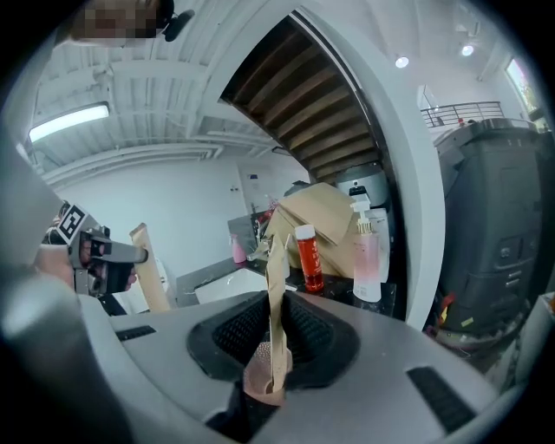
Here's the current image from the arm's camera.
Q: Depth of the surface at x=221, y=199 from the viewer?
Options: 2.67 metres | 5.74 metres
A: 2.67 metres
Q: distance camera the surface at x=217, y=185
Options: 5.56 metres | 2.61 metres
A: 2.61 metres
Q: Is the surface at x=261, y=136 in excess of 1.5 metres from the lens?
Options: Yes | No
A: Yes
